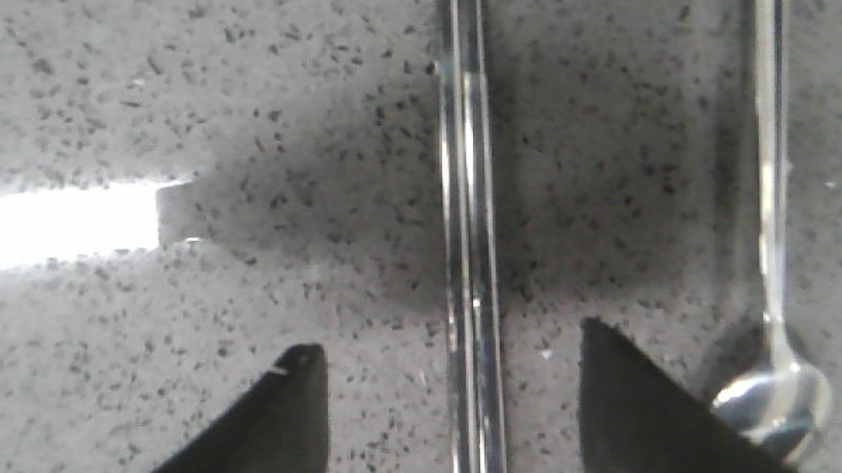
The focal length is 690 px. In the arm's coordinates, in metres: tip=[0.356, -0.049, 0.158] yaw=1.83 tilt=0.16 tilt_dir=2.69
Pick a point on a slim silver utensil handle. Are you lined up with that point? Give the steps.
Slim silver utensil handle: at (777, 176)
Spot straight below the gripper: (440, 296)
Offset right in the picture ≈ 0.080 m
Offset up in the picture ≈ 0.024 m
Picture right, in the arm's axes = (cos(yaw), sin(yaw)) = (cos(1.83), sin(1.83)) = (-0.256, 0.967)
Picture up, in the arm's axes = (-sin(yaw), cos(yaw)) = (-0.967, -0.256)
Move = offset right × picture right + offset up × picture up = 0.080 × (-0.256, 0.967) + 0.024 × (-0.967, -0.256) = (-0.044, 0.071) m
New position = tip + move = (0.356, -0.049) + (-0.044, 0.071) = (0.312, 0.022) m
Distance to move = √((-0.044)² + 0.071²) = 0.084 m
Lined up (within 0.02 m)? 0.084 ≥ 0.02, so no
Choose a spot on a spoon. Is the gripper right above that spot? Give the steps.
Spoon: at (777, 403)
Spot straight below the gripper: (440, 296)
Offset right in the picture ≈ 0.084 m
Offset up in the picture ≈ -0.034 m
Picture right, in the arm's axes = (cos(yaw), sin(yaw)) = (cos(1.83), sin(1.83)) = (-0.256, 0.967)
Picture up, in the arm's axes = (-sin(yaw), cos(yaw)) = (-0.967, -0.256)
Move = offset right × picture right + offset up × picture up = 0.084 × (-0.256, 0.967) + (-0.034) × (-0.967, -0.256) = (0.011, 0.090) m
New position = tip + move = (0.356, -0.049) + (0.011, 0.090) = (0.367, 0.041) m
Distance to move = √(0.011² + 0.090²) = 0.091 m
Lined up (within 0.02 m)? 0.091 ≥ 0.02, so no
